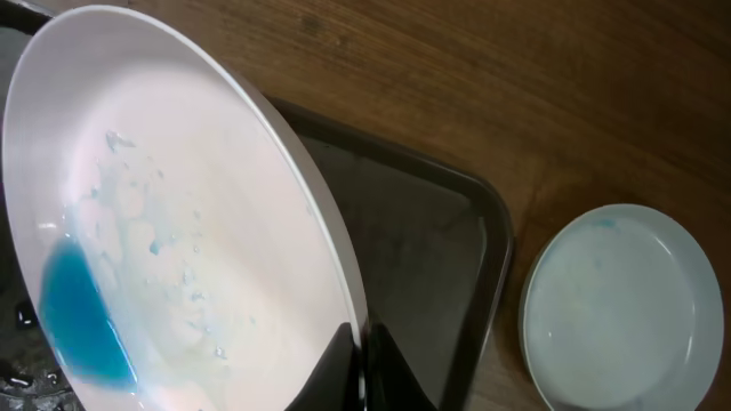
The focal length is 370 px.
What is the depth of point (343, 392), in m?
0.061
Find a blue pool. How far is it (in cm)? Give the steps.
Location: (79, 325)
Endpoints: (49, 257), (102, 386)
Apparent size = √((102 - 49)² + (386 - 257)²) = 139 px
True size ≈ 5.9 cm
Distance = focal length × true size / apparent size = 370 × 5.9 / 139 = 15.7 cm
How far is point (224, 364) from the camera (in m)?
0.136
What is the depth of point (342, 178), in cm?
26.6
